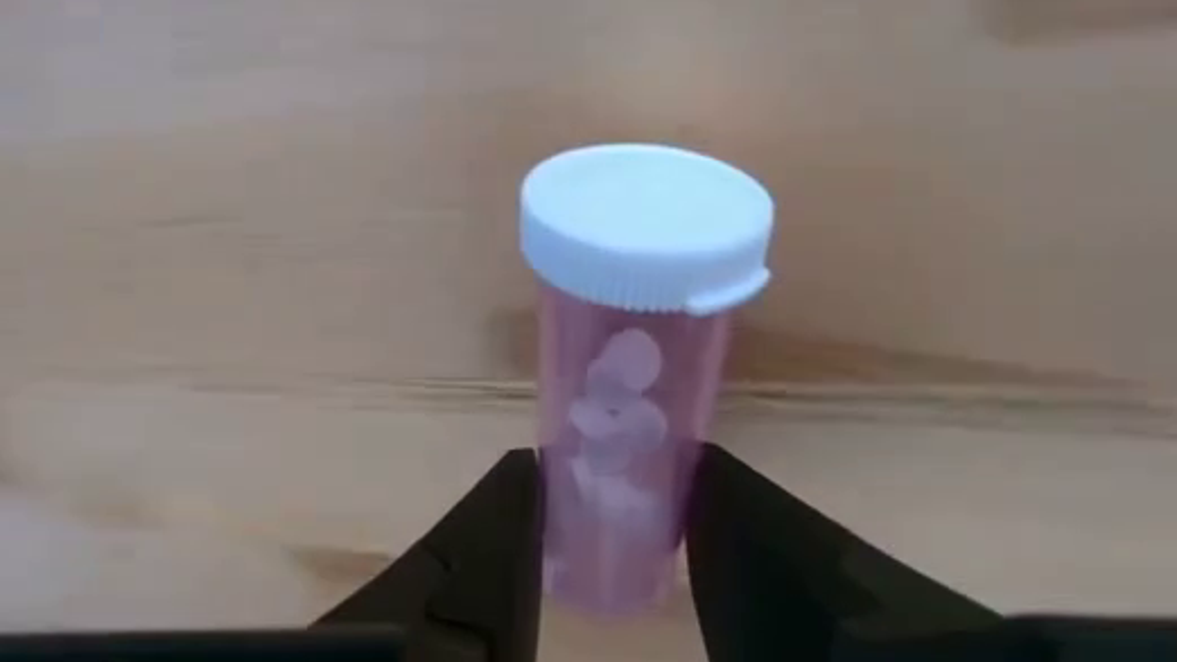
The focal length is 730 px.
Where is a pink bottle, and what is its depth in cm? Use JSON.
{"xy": [647, 224], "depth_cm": 7.5}
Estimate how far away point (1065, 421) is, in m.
0.095
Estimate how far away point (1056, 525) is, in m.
0.103
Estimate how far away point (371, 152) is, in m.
0.100
